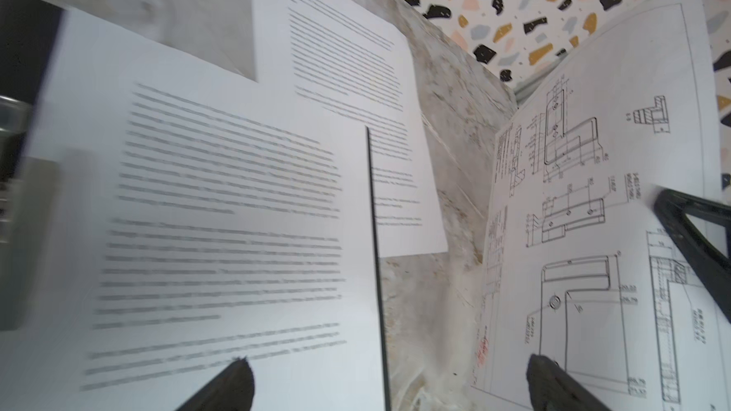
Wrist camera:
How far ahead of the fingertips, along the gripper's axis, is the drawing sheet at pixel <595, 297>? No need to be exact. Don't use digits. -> three inches
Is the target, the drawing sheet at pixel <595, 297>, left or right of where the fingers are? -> right
